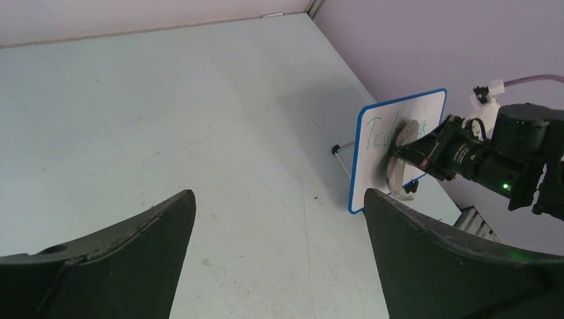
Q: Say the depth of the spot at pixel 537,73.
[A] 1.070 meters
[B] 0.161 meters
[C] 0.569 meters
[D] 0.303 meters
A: C
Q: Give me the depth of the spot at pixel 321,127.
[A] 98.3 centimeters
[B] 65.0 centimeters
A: B
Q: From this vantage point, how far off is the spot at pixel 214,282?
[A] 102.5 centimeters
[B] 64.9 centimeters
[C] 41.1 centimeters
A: C
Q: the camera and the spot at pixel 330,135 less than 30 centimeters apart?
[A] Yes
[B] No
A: B
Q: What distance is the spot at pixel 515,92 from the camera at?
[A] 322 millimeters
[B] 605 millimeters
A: B
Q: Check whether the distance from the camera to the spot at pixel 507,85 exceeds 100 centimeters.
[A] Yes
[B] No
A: B
